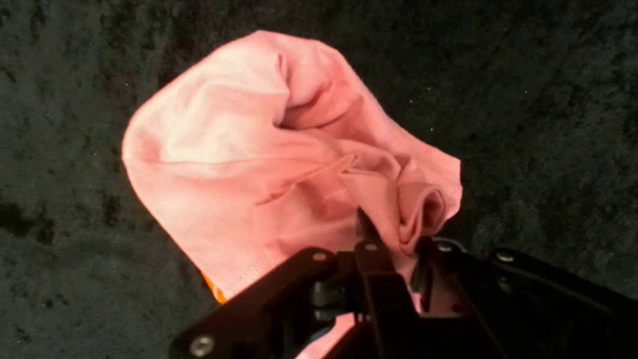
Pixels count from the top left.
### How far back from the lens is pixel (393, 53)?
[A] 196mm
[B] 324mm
A

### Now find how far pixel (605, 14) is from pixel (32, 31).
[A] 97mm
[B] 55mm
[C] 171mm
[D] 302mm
D

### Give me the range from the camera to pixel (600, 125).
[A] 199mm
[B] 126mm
A

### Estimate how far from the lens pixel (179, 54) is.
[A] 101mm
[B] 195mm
B

